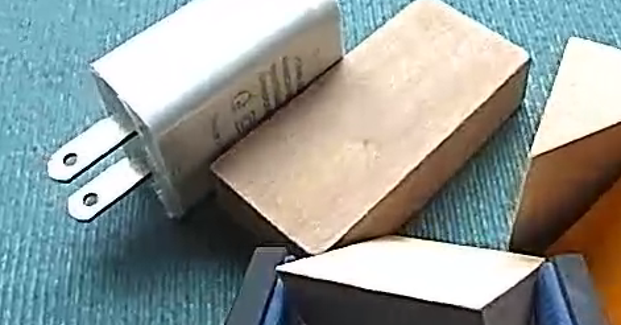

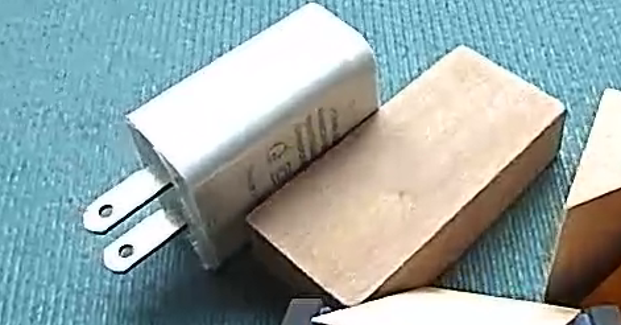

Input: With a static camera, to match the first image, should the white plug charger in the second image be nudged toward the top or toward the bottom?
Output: Toward the top.
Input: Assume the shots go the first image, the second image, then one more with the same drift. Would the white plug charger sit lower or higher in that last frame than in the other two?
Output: Lower.
